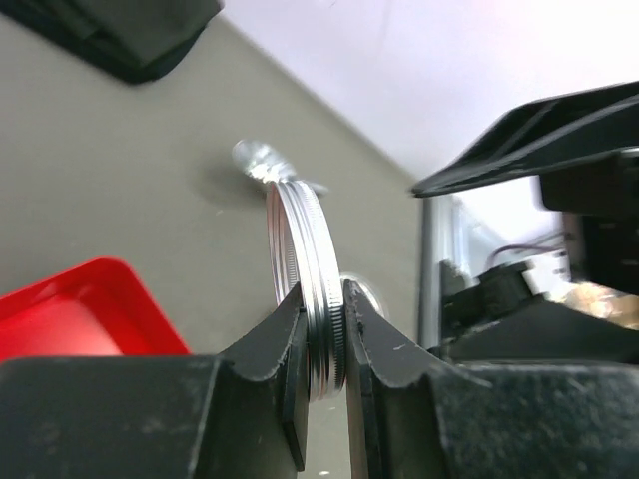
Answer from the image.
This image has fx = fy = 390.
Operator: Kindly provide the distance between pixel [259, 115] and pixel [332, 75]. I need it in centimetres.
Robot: 20.3 cm.
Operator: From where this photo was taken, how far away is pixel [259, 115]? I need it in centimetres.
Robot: 56.7 cm.
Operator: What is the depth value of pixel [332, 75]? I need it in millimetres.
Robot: 694 mm.
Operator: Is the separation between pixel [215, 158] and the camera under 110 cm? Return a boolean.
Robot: True
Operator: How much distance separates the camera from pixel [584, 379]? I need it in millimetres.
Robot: 32 mm.
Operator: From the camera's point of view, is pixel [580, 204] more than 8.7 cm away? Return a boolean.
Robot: True
